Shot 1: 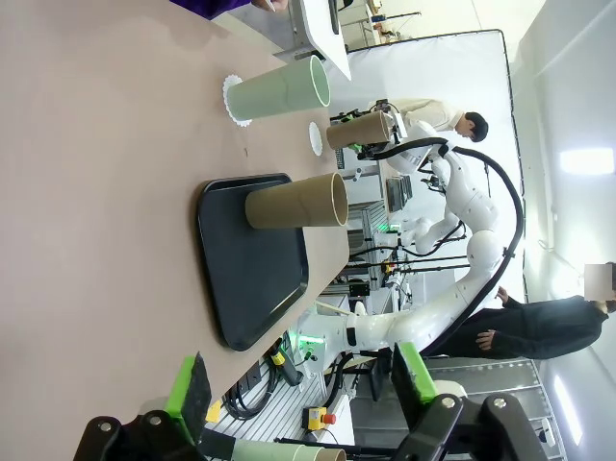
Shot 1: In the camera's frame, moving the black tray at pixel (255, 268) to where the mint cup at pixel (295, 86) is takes 72 mm right, 284 mm up and 94 mm back.
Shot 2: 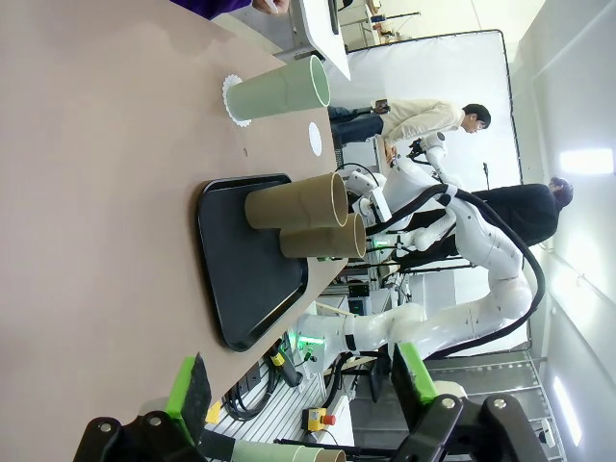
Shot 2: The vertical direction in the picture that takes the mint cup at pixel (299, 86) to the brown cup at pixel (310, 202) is down.
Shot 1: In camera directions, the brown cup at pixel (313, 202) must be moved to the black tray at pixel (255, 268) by 98 mm left, 107 mm down and 74 mm forward.
